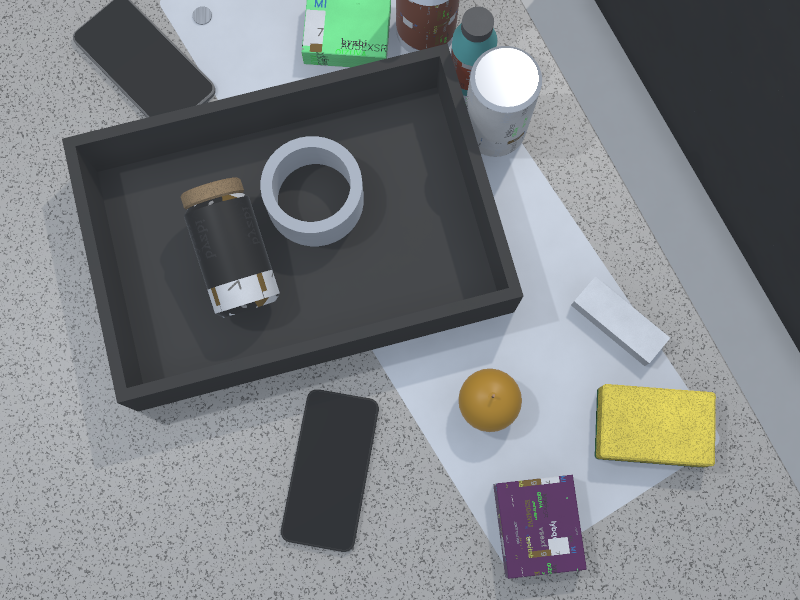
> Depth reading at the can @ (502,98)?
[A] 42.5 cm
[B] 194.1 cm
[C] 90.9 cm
C
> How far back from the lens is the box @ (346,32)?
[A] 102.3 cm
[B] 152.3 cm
A
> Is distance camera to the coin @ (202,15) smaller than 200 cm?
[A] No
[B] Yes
B
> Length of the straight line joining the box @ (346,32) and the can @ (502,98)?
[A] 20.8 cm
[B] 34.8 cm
A
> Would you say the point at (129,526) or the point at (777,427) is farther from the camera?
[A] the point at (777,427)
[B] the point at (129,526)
A
